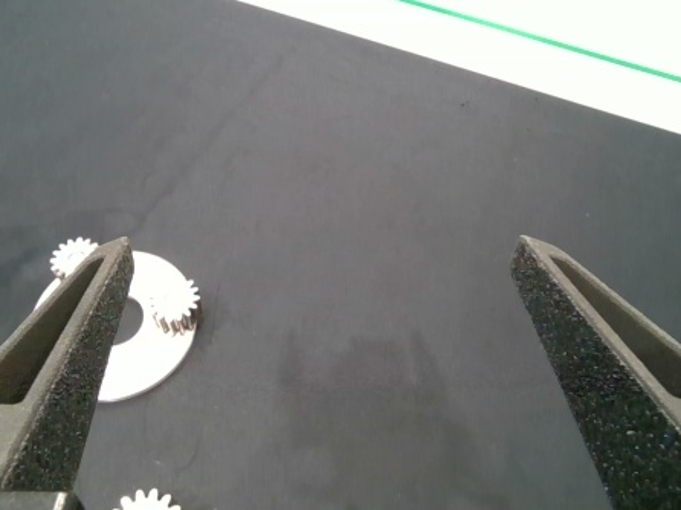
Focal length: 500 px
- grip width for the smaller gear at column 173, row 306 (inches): 1.6
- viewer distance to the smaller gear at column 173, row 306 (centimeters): 40.5
